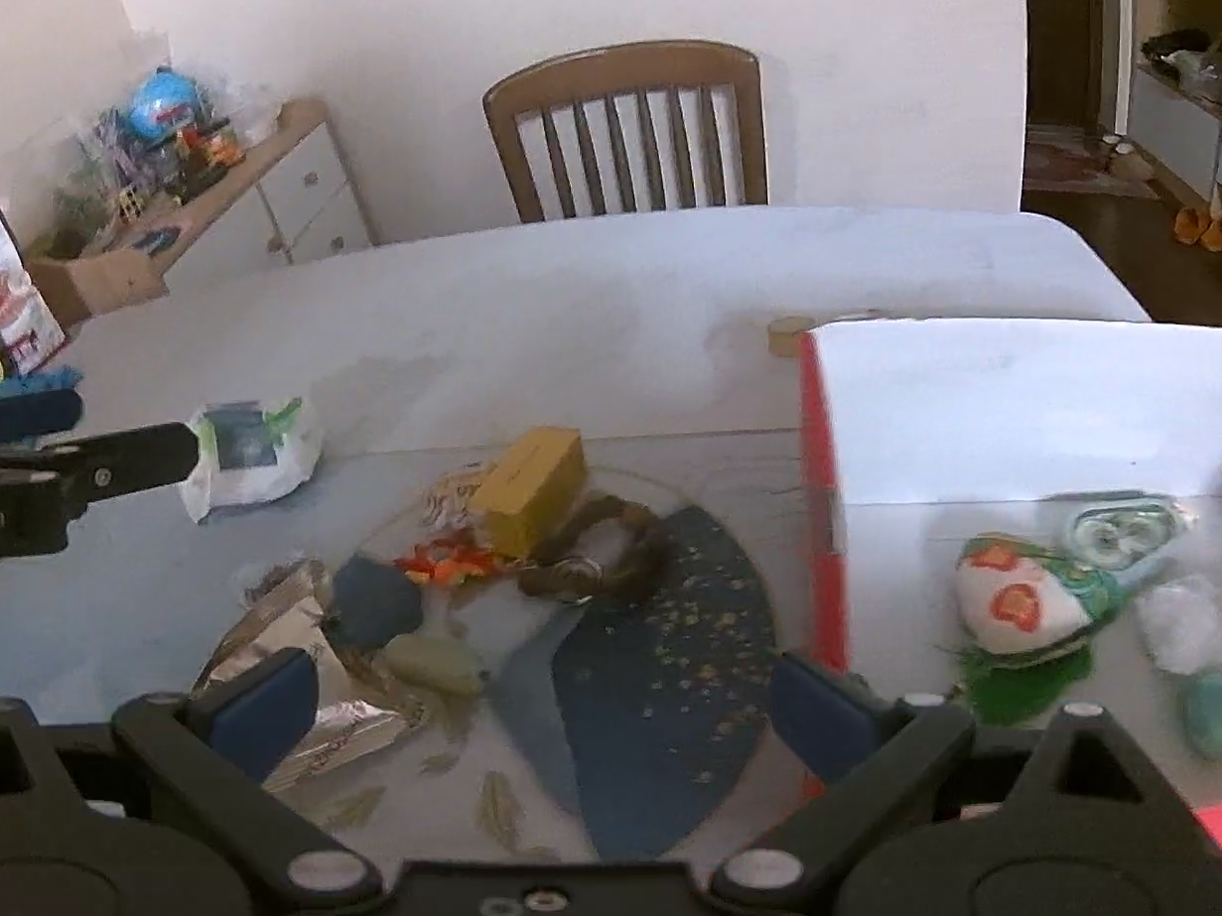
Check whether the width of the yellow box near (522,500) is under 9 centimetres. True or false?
true

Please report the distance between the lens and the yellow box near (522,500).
Maybe 36.1 centimetres.

